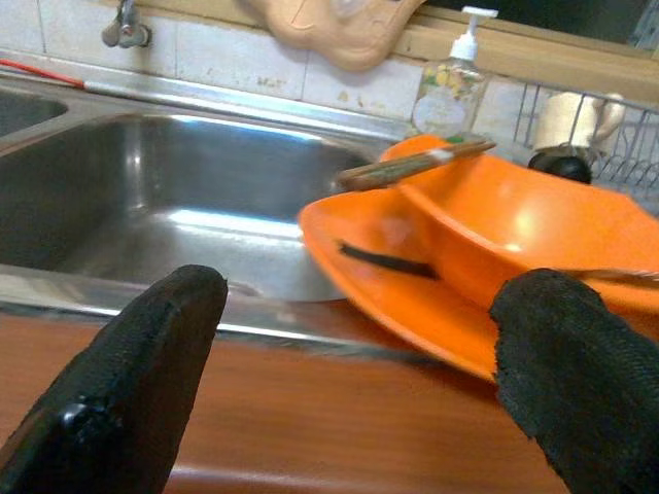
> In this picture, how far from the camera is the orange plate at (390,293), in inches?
8.7
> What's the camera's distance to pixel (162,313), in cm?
7.4
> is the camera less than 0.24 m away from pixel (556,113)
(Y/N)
N
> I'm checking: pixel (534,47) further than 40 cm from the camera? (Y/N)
Y
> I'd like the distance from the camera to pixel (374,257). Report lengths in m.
0.257
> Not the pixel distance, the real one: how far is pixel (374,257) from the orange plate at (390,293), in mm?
42
